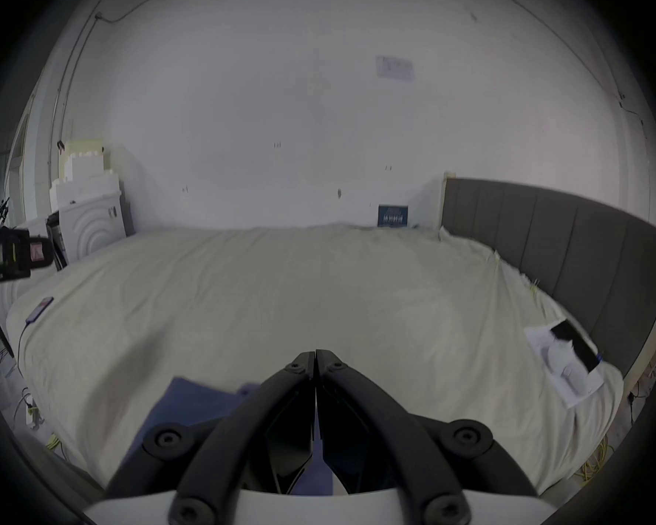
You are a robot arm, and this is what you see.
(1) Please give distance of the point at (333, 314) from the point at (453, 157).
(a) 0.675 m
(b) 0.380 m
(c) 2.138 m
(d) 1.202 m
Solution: (d) 1.202 m
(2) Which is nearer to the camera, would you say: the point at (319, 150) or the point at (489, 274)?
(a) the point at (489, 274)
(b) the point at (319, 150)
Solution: (a) the point at (489, 274)
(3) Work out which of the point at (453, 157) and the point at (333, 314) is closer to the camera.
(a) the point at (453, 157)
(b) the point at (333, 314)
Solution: (b) the point at (333, 314)
